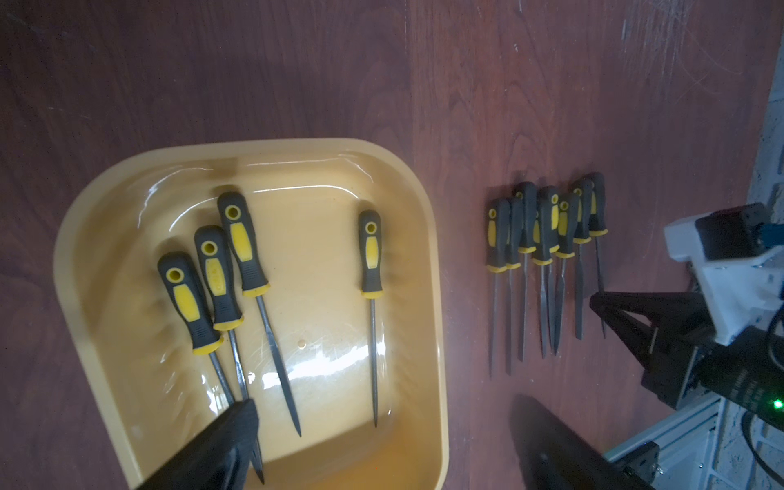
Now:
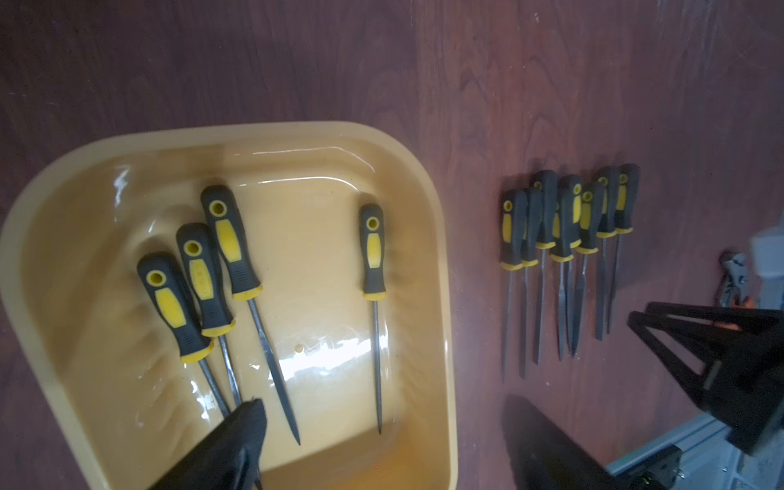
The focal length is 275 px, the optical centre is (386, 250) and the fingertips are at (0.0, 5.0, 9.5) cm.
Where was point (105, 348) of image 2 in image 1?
[130, 337]
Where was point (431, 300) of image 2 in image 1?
[424, 296]
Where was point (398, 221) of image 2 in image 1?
[394, 225]
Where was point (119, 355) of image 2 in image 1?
[141, 345]
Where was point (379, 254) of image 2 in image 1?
[377, 256]
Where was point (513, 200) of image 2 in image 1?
[497, 208]
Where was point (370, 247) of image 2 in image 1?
[368, 249]
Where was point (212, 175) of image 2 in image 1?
[228, 182]
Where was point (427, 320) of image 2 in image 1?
[420, 317]
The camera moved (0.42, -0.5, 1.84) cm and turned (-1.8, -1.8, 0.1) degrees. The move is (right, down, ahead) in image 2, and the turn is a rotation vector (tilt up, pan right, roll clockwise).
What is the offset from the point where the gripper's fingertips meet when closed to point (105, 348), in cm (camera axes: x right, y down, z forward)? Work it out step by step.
Same point in image 1: (130, 337)
Lens distortion: small
Corrected for the turn = (130, 337) rotated by (1.8, 1.8, -0.1) degrees = (148, 326)
Parallax in x = 148 - 105 = 43 px
Pixels from centre = 148 - 386 = -238 px
Depth = (focal length * move right - pixels from centre * move ahead) / parallax = (275 * 0.42 - (-238) * 1.84) / 43 = (115.5 - (-437.92)) / 43 = 553.42 / 43 = 12.9 cm
Right of the camera ≈ -13.3 cm
Down from the camera ≈ 4.3 cm
Offset = (right, down, depth) - fingertips = (-13.3, 4.3, 12.9) - (0.0, 5.0, 9.5) = (-13.3, -0.7, 3.4) cm
Between the fingers? no
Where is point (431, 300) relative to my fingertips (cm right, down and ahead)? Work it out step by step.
Same point in image 1: (424, 296)
Lens distortion: small
Corrected for the turn = (424, 296) rotated by (1.8, 1.8, -0.1) degrees = (433, 287)
Parallax in y = 287 - 300 = -13 px
Pixels from centre = 287 - 250 = 37 px
Depth = (focal length * move down - pixels from centre * move ahead) / parallax = (275 * (-0.5) - 37 * 1.84) / (-13) = (-137.5 - 68.08) / (-13) = -205.58 / (-13) = 15.8 cm
Right of the camera ≈ 2.6 cm
Down from the camera ≈ 2.7 cm
Offset = (right, down, depth) - fingertips = (2.6, 2.7, 15.8) - (0.0, 5.0, 9.5) = (2.6, -2.3, 6.3) cm
Between the fingers? no
